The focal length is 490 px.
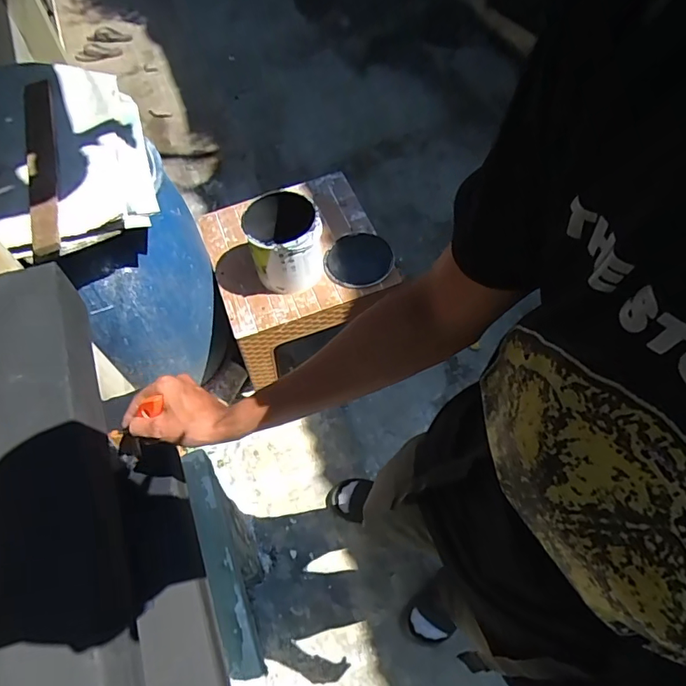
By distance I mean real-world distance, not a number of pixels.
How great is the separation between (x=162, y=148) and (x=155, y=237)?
5.158ft

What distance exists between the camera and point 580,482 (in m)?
0.280

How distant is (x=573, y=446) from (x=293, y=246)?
935 mm

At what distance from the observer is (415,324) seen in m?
0.437

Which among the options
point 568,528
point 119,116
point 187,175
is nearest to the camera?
point 568,528

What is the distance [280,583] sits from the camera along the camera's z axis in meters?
1.298

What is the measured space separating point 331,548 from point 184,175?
1.819 m

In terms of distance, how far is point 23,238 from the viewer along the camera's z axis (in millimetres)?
825

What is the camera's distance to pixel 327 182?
1.485 m

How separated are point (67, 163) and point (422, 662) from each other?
1393mm

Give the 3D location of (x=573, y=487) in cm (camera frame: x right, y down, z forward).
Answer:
(13.4, 8.4, 28.5)

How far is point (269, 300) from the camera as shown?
1268 millimetres

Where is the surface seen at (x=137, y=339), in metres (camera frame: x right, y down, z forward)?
(-0.487, -0.009, 1.138)

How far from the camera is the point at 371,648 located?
122.9 cm

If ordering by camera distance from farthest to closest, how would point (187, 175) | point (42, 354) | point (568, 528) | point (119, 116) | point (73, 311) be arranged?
point (187, 175)
point (119, 116)
point (73, 311)
point (42, 354)
point (568, 528)

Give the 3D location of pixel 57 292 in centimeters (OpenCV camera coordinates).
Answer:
(-27.6, -4.9, 46.4)

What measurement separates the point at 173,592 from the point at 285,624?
79.0 centimetres

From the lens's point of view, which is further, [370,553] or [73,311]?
[370,553]

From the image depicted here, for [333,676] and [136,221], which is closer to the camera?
[136,221]

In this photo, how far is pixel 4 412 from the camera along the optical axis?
1.311 ft

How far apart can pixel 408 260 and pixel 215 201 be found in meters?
0.908

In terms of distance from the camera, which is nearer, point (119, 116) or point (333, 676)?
point (119, 116)

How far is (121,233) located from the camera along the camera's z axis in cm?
88.7
